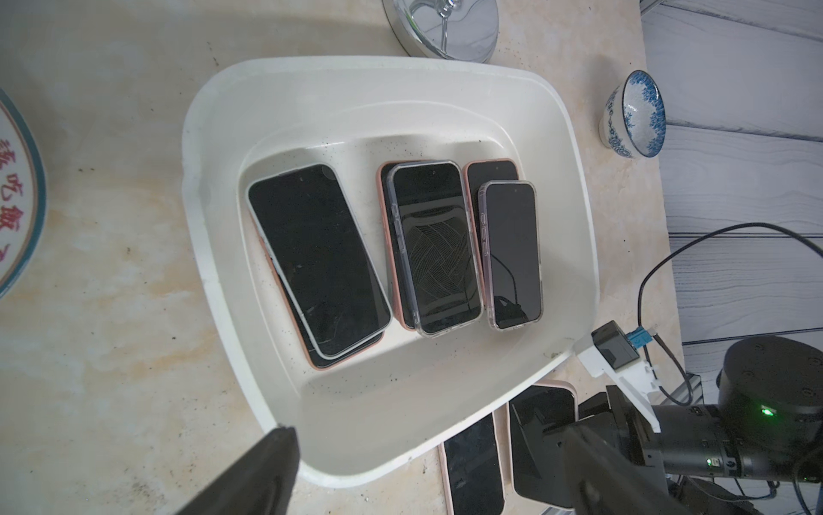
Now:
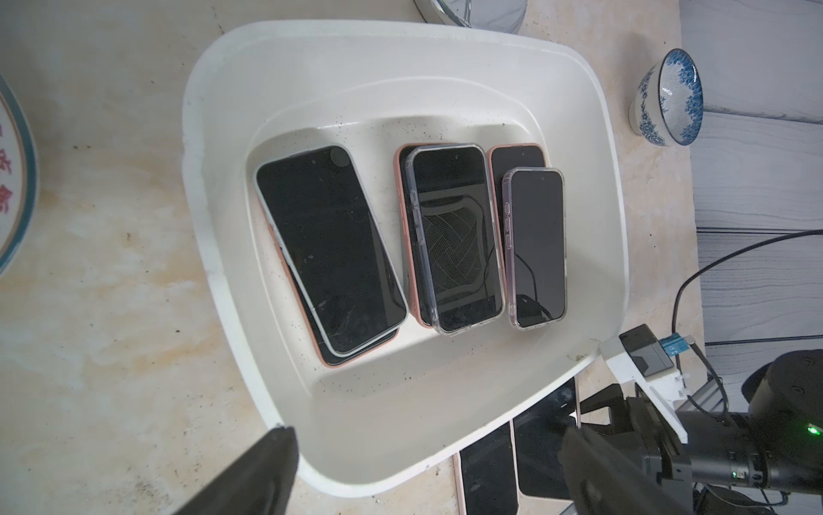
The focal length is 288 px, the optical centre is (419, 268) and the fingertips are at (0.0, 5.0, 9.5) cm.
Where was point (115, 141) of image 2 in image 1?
[117, 163]
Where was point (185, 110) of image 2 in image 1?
[185, 138]
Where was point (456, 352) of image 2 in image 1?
[440, 353]
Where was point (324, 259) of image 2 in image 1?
[312, 268]
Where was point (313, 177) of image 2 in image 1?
[301, 193]
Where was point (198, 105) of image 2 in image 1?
[196, 133]
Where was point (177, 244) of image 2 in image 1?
[173, 257]
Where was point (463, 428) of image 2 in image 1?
[444, 422]
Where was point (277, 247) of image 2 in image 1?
[268, 258]
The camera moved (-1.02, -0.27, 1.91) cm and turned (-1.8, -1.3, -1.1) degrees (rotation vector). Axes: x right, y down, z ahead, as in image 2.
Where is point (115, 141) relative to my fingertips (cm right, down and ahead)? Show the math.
Match in image 1: (117, 163)
Lens distortion: small
With the camera's turn undone = (117, 163) rotated by (1.8, 1.3, 1.1) degrees = (129, 150)
Disparity in x = 129 - 115 = 14 px
Pixels from centre = 129 - 419 = -290 px
Depth = (focal length · move right - pixels from centre · move ahead) / disparity = (288 · (-1.02) - (-290) · 1.91) / 14 = (-293.76 - (-553.9)) / 14 = 260.14 / 14 = 18.6 cm
Right of the camera ≈ -19.6 cm
Down from the camera ≈ -7.7 cm
Offset = (right, down, depth) - fingertips = (-19.6, -7.7, 18.6) - (0.0, 5.0, 9.5) = (-19.6, -12.7, 9.1) cm
Between the fingers? no
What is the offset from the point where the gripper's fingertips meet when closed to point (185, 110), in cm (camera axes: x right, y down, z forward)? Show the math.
Match in image 1: (185, 138)
Lens distortion: small, but non-square pixels can throw off triangulation
Depth ≈ 14.2 cm
Right of the camera ≈ -11.5 cm
Down from the camera ≈ -7.3 cm
Offset = (right, down, depth) - fingertips = (-11.5, -7.3, 14.2) - (0.0, 5.0, 9.5) = (-11.5, -12.3, 4.7) cm
Between the fingers? no
